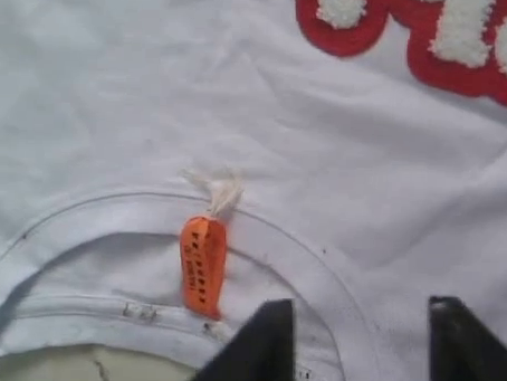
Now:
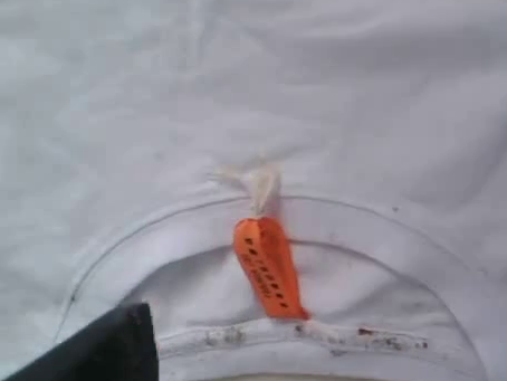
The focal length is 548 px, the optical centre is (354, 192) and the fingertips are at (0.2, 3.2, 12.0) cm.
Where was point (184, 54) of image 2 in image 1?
[203, 71]
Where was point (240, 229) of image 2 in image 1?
[192, 224]
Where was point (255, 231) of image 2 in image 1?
[203, 229]
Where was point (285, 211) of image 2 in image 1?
[234, 223]
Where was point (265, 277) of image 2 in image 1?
[196, 271]
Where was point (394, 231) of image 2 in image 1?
[317, 269]
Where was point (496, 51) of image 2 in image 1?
[443, 155]
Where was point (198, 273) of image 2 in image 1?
[141, 250]
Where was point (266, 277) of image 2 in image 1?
[197, 271]
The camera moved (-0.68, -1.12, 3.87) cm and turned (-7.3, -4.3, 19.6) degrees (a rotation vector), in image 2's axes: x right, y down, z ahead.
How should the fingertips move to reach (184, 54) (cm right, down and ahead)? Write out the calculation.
Same point in image 1: (203, 71)
Lens distortion: small, but there's too little parallax to triangulate reliably
Estimated depth ≈ 20.0 cm
Right of the camera = (x - centre x) · depth / focal length = (184 - 354) · 20.0 / 548 = -6.2 cm
Down from the camera = (y - centre y) · depth / focal length = (54 - 192) · 20.0 / 548 = -5.0 cm
From the fingertips = (right, down, depth) - fingertips = (-6.2, -5.0, 20.0) - (0.2, 3.2, 12.0) = (-6.4, -8.2, 8.0) cm
Would the fingertips close on that exact spot? no
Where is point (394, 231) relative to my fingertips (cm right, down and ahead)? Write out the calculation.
Same point in image 1: (317, 269)
Lens distortion: small
Corrected for the turn = (317, 269) rotated by (7.3, 4.3, -19.6) degrees = (373, 201)
Parallax in y = 201 - 231 = -30 px
Pixels from centre = 201 - 192 = 9 px
Depth = (focal length · move down - pixels from centre · move ahead) / parallax = (548 · (-1.12) - 9 · 3.87) / (-30) = (-613.76 - 34.83) / (-30) = -648.59 / (-30) = 21.6 cm
Right of the camera = (x - centre x) · depth / focal length = (394 - 354) · 21.6 / 548 = 1.6 cm
Down from the camera = (y - centre y) · depth / focal length = (231 - 192) · 21.6 / 548 = 1.5 cm
From the fingertips = (right, down, depth) - fingertips = (1.6, 1.5, 21.6) - (0.2, 3.2, 12.0) = (1.4, -1.7, 9.6) cm
Would the fingertips close on that exact spot? no
